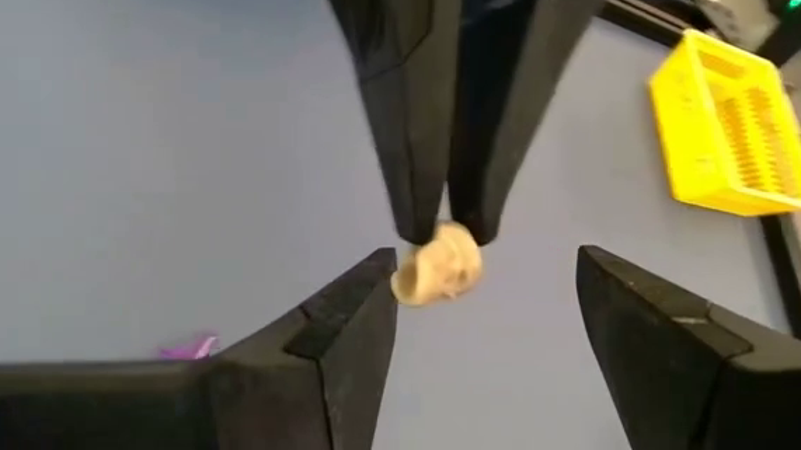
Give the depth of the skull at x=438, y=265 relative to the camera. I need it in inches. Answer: 3.6 inches
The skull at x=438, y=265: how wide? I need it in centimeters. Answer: 1.9 centimeters
